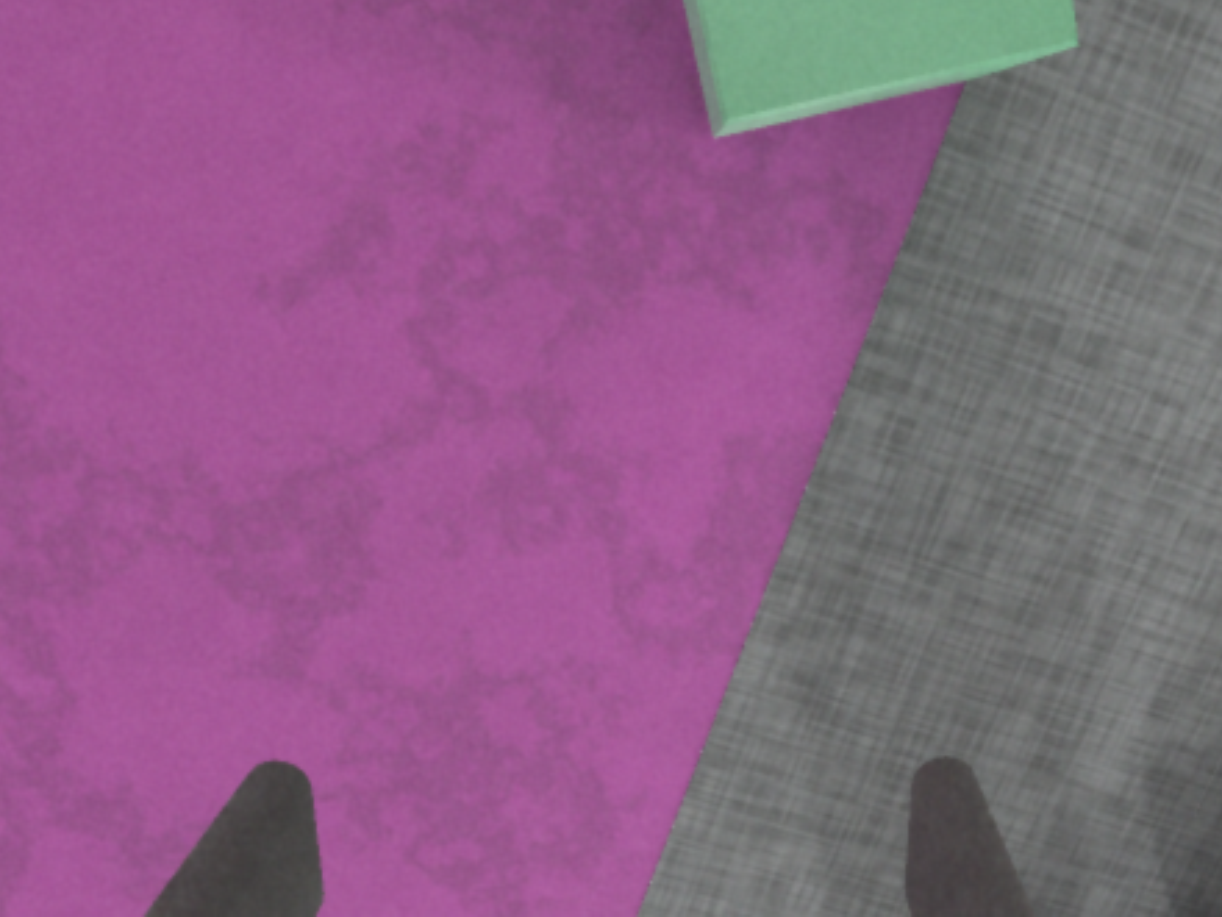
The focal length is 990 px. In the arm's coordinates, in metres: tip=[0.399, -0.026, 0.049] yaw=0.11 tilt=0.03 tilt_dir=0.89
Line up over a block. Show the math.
Block: pixel (862, 6)
Going straight down, the gripper lands at: (649, 507)
Error right in the image ≈ 0.034 m
Error up in the image ≈ 0.095 m
Image right, in the arm's axes = (cos(yaw), sin(yaw)) = (cos(0.11), sin(0.11)) = (0.994, 0.110)
Image up, in the arm's axes = (-sin(yaw), cos(yaw)) = (-0.110, 0.994)
Move = error right × image right + error up × image up = 0.034 × (0.994, 0.110) + 0.095 × (-0.110, 0.994) = (0.023, 0.098) m
New position = tip + move = (0.399, -0.026) + (0.023, 0.098) = (0.422, 0.072) m
Length of the move = √(0.023² + 0.098²) = 0.101 m
Lined up to begin with (within 0.02 m)? 0.101 ≥ 0.02, so no
